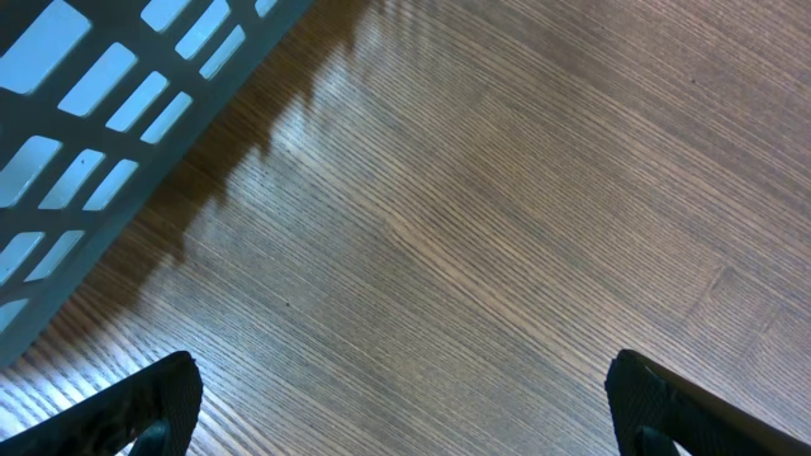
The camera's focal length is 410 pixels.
<question>Needed: the hand-frame displacement taking the fingertips to the grey basket at [124, 70].
A: right: 97 mm; up: 60 mm; forward: 80 mm
B: right: 97 mm; down: 60 mm; forward: 80 mm
C: left: 97 mm; up: 60 mm; forward: 80 mm
D: left: 97 mm; down: 60 mm; forward: 80 mm</question>
<answer>C: left: 97 mm; up: 60 mm; forward: 80 mm</answer>
